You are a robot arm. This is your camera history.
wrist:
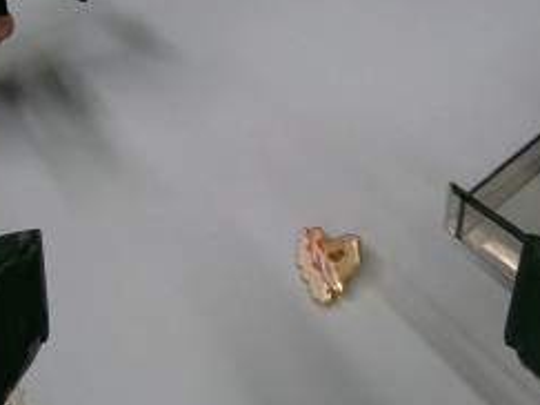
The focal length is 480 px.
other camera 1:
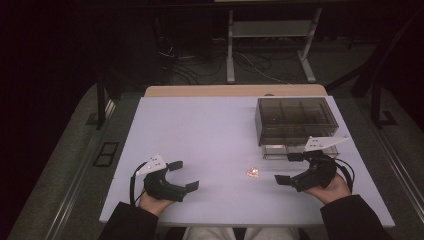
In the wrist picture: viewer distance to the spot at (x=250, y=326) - 215 mm
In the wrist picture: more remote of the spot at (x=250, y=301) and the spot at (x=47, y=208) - The spot at (x=47, y=208)
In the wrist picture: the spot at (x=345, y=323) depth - 208 mm
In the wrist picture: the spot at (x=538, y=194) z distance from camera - 226 mm
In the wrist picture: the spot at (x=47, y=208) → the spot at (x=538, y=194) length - 261 mm
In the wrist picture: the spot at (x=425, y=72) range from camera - 285 mm
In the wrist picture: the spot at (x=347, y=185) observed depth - 249 mm
